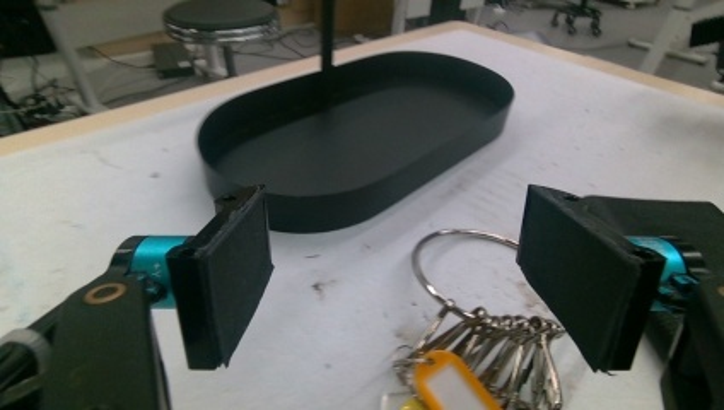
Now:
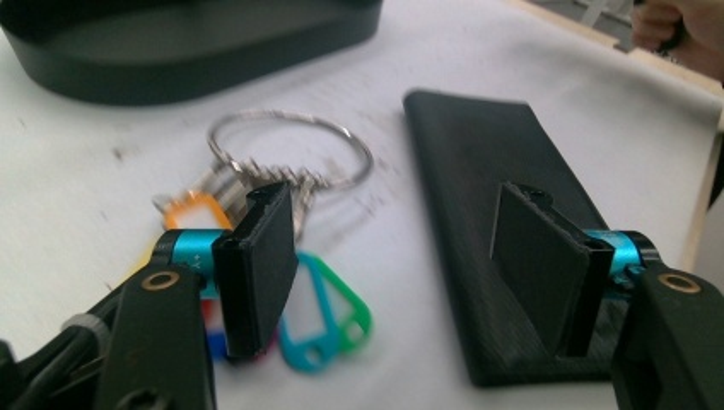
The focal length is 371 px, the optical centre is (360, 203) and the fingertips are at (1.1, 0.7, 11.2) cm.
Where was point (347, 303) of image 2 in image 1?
out of view
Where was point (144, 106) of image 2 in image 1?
[325, 232]
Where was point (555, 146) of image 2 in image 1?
out of view
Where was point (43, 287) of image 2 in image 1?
out of view
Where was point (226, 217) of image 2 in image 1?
[478, 381]
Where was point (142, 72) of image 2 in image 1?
[332, 202]
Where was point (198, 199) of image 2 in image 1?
[441, 358]
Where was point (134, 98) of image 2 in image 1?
[318, 225]
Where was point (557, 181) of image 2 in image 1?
out of view
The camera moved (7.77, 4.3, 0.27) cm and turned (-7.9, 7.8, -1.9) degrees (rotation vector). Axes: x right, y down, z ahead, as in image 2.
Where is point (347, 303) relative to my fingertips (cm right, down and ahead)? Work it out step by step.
Match in image 1: out of view, so can't triangulate
Depth ≈ 14.8 cm
Right of the camera = (x − centre x) × depth / focal length = (347 − 360) × 14.8 / 371 = -0.5 cm
Down from the camera = (y − centre y) × depth / focal length = (303 − 203) × 14.8 / 371 = 4.0 cm
From the fingertips = (right, down, depth) − fingertips = (-0.5, 4.0, 14.8) − (1.1, 0.7, 11.2) = (-1.6, 3.3, 3.6) cm
Would closing now pinch that exact spot? no
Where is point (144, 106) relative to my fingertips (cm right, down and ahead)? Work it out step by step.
Match in image 1: (325, 232)
Lens distortion: small
Without the rotation = (325, 232) rotated by (7.9, -7.8, 1.9) degrees = (273, 179)
Shift in x = 273 − 144 = 129 px
Pixels from centre = 273 − 360 = -87 px
Depth = (focal length × move right − pixels from centre × move ahead) / shift = (371 × 7.77 − (-87) × 0.27) / 129 = (2882.67 − (-23.49)) / 129 = 2906.16 / 129 = 22.5 cm
Right of the camera ≈ -13.3 cm
Down from the camera ≈ -5.9 cm
From the fingertips = (right, down, depth) − fingertips = (-13.3, -5.9, 22.5) − (1.1, 0.7, 11.2) = (-14.4, -6.6, 11.3) cm
Would closing now pinch that exact spot? no
